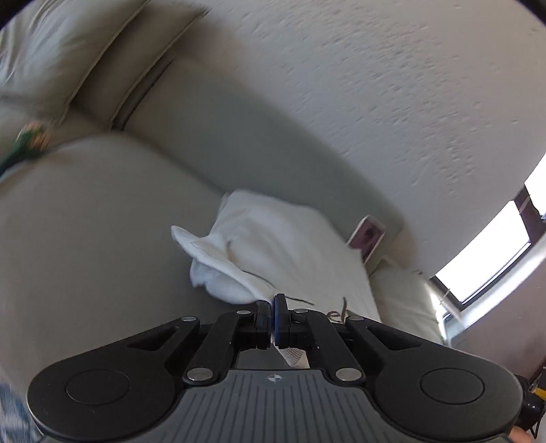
**how far is it the point at (448, 236) to the beige leather sofa at (85, 239)
A: 58.5 cm B: 105.2 cm**
B: 105.2 cm

**how far is it the point at (290, 127) to the point at (130, 260)
A: 52.2 cm B: 27.7 cm**
A: 52.2 cm

**how far is it the point at (172, 96) to the point at (260, 154)
A: 31.6 cm B: 14.8 cm**
A: 31.6 cm

**how far is it the point at (431, 50) to the point at (194, 85)
A: 27.7 cm B: 17.3 cm C: 44.4 cm D: 71.2 cm**
D: 71.2 cm

**Estimate depth: the beige leather sofa at (85, 239).
A: 19.3 cm B: 6.6 cm C: 11.3 cm D: 33.1 cm**
D: 33.1 cm

**Depth of the point at (130, 260) from the viewer?
A: 17.5 cm B: 25.4 cm C: 12.0 cm D: 36.8 cm**
D: 36.8 cm

**i need the depth for the point at (290, 127)
A: 30.0 cm B: 64.8 cm C: 95.4 cm D: 44.1 cm**
B: 64.8 cm

**What distance is the point at (172, 96) from the camera at?
A: 107.2 cm B: 59.4 cm C: 32.9 cm D: 18.2 cm**
B: 59.4 cm

